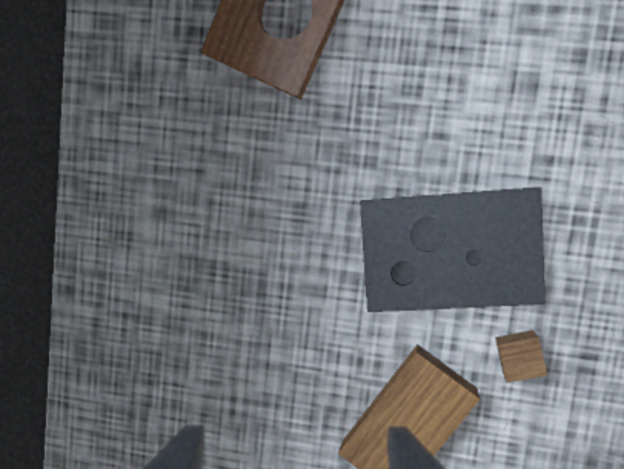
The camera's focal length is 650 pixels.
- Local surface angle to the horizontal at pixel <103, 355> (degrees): 0
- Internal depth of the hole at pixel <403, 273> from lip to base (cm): 0.6
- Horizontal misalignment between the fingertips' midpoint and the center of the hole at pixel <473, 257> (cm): 5.2
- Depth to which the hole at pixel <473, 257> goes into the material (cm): 0.4
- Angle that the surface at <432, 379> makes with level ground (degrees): 1
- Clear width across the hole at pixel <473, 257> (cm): 0.8
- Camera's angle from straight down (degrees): 11
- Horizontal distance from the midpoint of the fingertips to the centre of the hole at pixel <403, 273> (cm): 1.5
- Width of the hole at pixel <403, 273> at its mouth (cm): 1.3
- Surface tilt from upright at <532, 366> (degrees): 90
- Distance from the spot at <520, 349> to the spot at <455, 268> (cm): 5.2
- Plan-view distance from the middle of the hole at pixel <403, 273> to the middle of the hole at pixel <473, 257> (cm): 3.7
